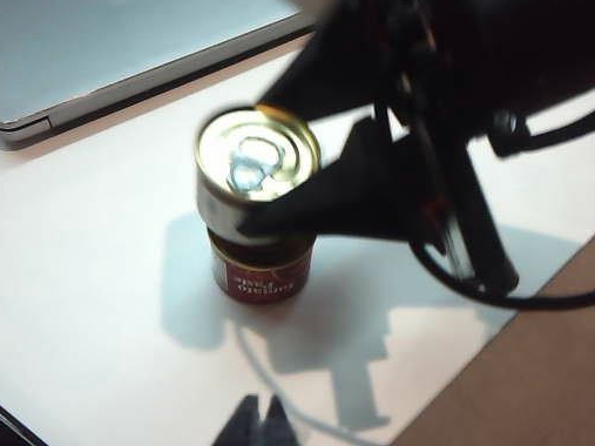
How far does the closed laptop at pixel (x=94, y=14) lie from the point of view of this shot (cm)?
approx. 37.3cm
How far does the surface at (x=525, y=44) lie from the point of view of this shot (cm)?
approx. 16.8cm
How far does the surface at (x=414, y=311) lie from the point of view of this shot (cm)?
approx. 27.5cm
